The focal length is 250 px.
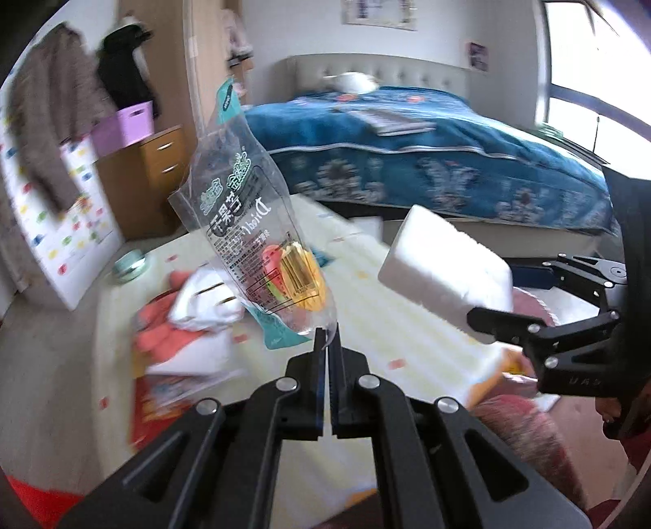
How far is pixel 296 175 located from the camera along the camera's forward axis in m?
0.58

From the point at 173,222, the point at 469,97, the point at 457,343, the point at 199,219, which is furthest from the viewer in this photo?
the point at 469,97

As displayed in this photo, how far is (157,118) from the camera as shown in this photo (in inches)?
42.50

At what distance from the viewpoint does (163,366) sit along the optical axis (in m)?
0.18

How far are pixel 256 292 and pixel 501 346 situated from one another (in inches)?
10.01

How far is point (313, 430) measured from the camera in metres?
0.06

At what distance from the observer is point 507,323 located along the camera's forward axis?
0.11 metres

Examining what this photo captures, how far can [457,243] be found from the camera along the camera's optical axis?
0.16 meters

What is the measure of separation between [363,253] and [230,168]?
0.27 meters

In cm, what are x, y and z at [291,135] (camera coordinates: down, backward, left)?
(-29.8, -47.3, 7.0)

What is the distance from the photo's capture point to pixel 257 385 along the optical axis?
202 millimetres

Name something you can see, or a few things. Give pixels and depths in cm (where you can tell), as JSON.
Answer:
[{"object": "red printed sheet", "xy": [158, 407], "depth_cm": 15.2}, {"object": "clear dried-mango snack bag", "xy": [261, 227]}, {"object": "blue cover", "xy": [427, 151], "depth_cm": 51.9}, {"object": "crumpled white wrapper", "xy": [208, 301], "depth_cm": 24.1}]

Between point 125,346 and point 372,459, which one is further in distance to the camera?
point 125,346

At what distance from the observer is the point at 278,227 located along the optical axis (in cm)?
9.6

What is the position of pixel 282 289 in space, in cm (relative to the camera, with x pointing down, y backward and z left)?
(0.6, -10.5, 1.8)

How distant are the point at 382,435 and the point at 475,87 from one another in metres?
3.01

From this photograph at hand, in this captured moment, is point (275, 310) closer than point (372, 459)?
Yes

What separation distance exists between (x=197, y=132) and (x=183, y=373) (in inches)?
60.62
